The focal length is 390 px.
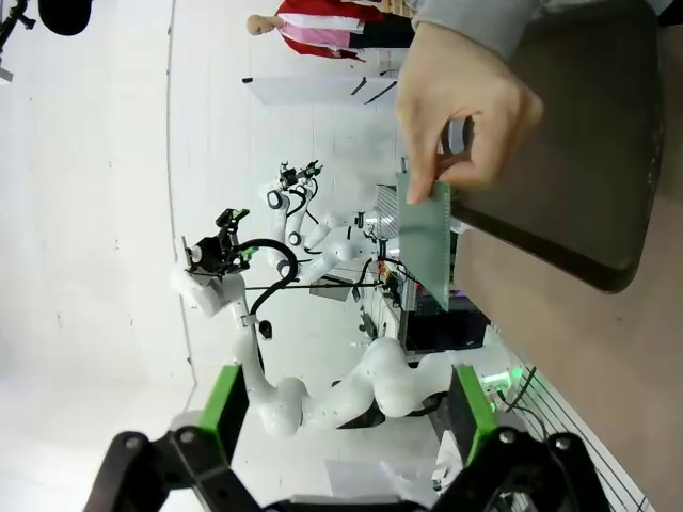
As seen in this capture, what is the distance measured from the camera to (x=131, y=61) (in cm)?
270.2

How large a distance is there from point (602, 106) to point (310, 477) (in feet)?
10.460

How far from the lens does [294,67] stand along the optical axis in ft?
9.798

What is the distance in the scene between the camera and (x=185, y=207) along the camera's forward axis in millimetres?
3203

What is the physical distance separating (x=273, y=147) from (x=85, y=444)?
3228mm

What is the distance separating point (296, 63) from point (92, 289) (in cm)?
292.1

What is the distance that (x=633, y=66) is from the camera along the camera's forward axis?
24.8 centimetres

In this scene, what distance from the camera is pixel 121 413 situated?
3.162 meters

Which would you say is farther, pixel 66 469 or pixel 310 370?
pixel 310 370

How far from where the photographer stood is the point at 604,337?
47.3 cm

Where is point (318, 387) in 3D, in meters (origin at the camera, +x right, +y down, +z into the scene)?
(-0.238, 1.260, 3.834)

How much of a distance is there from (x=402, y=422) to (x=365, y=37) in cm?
336.7

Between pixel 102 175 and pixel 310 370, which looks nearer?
pixel 102 175

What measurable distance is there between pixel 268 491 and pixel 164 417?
1.333 metres

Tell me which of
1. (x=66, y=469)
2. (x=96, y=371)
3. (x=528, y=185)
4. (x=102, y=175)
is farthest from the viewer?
(x=96, y=371)

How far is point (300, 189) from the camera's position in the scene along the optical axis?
2187 millimetres

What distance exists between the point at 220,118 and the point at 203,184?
1.948 ft

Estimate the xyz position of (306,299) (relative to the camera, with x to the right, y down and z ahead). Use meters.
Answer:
(-0.322, 0.302, 3.535)

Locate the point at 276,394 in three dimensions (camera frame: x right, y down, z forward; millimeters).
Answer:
(-185, 365, 1042)

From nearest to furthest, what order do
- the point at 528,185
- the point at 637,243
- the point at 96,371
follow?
the point at 637,243 < the point at 528,185 < the point at 96,371

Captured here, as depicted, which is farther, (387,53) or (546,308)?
(387,53)

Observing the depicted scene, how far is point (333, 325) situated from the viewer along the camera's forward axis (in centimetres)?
364.2

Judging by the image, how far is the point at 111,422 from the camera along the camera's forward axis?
118.22 inches
